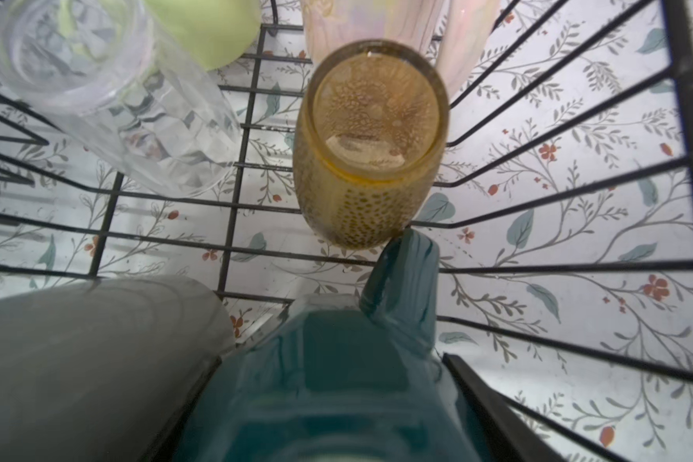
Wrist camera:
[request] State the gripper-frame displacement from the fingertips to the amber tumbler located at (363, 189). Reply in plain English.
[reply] 0.9 cm to the right, 5.8 cm up and 2.1 cm forward to get there.
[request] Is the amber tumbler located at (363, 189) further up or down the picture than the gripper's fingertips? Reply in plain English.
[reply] In the picture, the amber tumbler located at (363, 189) appears further up.
